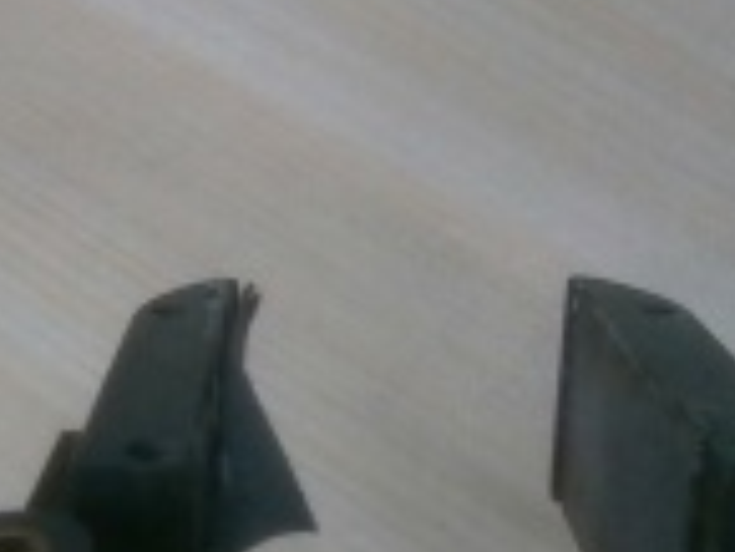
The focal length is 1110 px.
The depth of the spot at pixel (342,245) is 0.16 m.
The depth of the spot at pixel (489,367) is 0.15 m.
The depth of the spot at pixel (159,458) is 0.07 m.
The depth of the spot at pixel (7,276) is 0.16 m.
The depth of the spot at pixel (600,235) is 0.15 m.
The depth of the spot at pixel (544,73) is 0.16 m.
